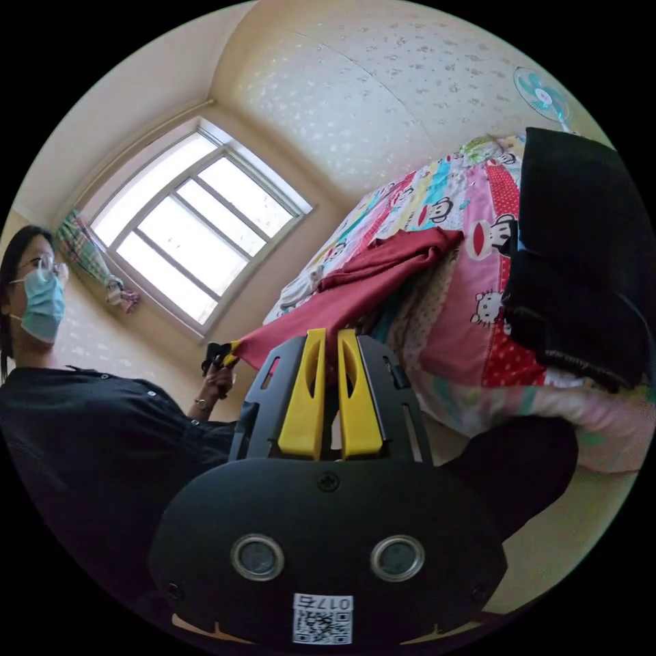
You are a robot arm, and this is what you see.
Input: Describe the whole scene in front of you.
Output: I'm in a bedroom with patterned wallpaper, a bright window and a bed covered in colourful cartoon-print fabric. A person wearing glasses, a face mask and a dark top is on the left, and a dark red piece of cloth stretches across to the bed. My own black and yellow gripper is at the bottom, and a fan stands at the upper right.
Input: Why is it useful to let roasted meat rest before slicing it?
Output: Resting helps the meat hold on to more of its juices when it is cut.
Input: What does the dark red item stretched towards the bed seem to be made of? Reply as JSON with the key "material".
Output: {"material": "fabric"}
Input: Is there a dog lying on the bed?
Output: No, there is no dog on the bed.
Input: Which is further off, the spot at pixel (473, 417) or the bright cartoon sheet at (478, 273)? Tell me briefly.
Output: The bright cartoon sheet at (478, 273) lies farther out.
